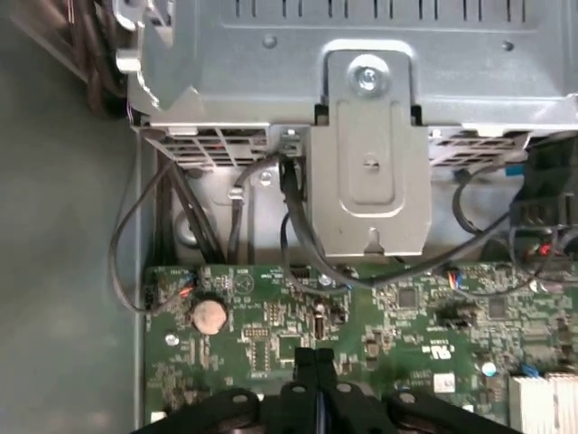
How far away does the point at x=577, y=146 sit from the point where this was shot, in cm? Number only.

15.6

Does the camera see the point at x=508, y=23 from a shorter distance than the point at x=113, y=272? Reply YES or NO.

YES

Is the point at x=481, y=322 in front of the point at x=536, y=150, as seen from the camera? Reply YES or NO.

NO

camera distance: the point at x=306, y=239 less than the point at x=499, y=250? Reply YES or NO.

YES

Tell me the distance between the point at x=306, y=239 and the point at x=577, y=146. Use cm. Number only.

12.6

